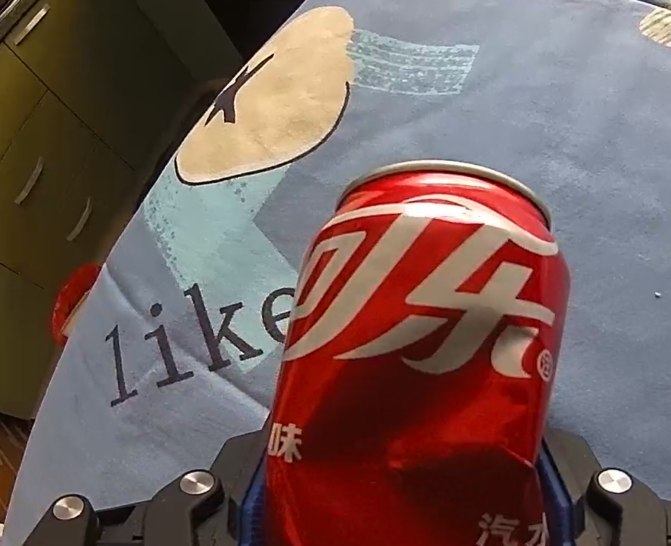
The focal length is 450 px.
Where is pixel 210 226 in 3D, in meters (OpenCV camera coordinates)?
(-0.053, -0.019, 0.185)

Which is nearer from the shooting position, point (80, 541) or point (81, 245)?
point (80, 541)

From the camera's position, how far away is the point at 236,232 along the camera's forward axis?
17.7 cm

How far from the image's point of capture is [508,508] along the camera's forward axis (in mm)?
66

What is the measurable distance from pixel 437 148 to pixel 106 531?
16.4 centimetres

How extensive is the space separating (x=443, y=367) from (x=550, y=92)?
151mm

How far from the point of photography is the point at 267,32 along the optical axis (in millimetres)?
1159

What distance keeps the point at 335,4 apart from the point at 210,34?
1.229 metres

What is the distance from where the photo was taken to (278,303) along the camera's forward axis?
0.159 metres

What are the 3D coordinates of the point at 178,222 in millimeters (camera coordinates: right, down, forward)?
(-71, -23, 196)

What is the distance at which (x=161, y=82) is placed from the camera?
1.340 m

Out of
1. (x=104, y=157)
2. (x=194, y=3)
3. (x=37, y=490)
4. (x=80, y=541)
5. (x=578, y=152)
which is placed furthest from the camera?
(x=104, y=157)

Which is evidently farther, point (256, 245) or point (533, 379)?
point (256, 245)

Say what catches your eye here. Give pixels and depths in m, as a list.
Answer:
- blue tablecloth (658,257): 0.122 m
- red can (414,440): 0.069 m

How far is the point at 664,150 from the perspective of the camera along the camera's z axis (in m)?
0.136

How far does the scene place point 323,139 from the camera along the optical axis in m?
0.180

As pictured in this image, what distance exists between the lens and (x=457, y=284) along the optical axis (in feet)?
0.241

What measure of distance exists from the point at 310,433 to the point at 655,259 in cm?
12.3
